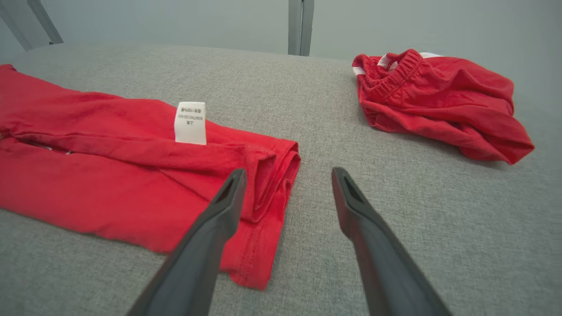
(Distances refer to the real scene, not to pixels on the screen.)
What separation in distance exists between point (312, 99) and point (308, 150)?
8.4cm

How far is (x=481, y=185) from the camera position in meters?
0.17

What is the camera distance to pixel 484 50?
0.51 m

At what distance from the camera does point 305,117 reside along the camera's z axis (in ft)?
0.74

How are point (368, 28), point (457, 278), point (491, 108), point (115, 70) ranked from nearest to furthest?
1. point (457, 278)
2. point (491, 108)
3. point (115, 70)
4. point (368, 28)

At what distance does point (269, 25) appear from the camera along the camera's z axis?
24.45 inches

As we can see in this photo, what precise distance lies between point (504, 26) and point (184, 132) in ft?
2.37

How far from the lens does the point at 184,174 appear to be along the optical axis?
165mm

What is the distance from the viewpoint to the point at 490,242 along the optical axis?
14.2cm

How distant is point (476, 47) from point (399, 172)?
1.927 ft

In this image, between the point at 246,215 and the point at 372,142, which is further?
the point at 372,142

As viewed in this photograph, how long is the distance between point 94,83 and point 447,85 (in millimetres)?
408

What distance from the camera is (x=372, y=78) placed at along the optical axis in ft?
0.80

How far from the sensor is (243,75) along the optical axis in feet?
0.95

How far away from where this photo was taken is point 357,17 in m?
0.56

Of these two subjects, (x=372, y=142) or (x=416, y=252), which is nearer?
(x=416, y=252)

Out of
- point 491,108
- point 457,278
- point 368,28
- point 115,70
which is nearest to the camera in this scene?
point 457,278

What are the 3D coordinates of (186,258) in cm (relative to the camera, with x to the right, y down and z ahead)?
(-2.8, 3.1, 6.4)

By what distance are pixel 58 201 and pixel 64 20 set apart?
3.242 feet

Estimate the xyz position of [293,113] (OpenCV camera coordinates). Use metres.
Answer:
(0.014, -0.045, 0.230)

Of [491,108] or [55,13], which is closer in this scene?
[491,108]

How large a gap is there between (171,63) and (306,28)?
1.426ft

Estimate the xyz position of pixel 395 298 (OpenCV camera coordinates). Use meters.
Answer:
(0.030, 0.037, 0.055)
